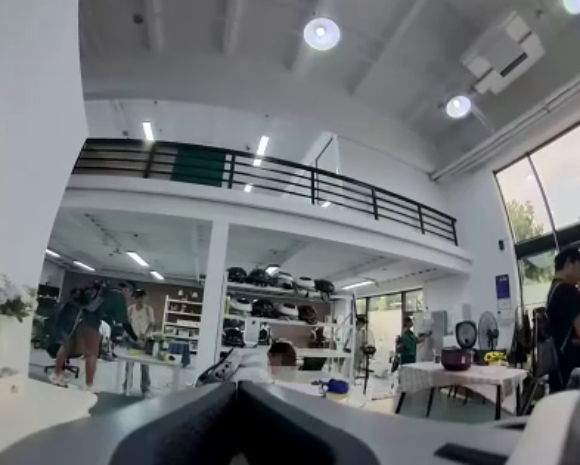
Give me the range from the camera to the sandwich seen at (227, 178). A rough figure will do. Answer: I'd need a view that shows the sandwich, and this one doesn't.
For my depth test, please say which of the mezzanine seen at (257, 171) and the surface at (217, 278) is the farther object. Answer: It would be the mezzanine seen at (257, 171).
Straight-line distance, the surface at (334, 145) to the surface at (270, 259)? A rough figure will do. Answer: It's about 2.8 metres.
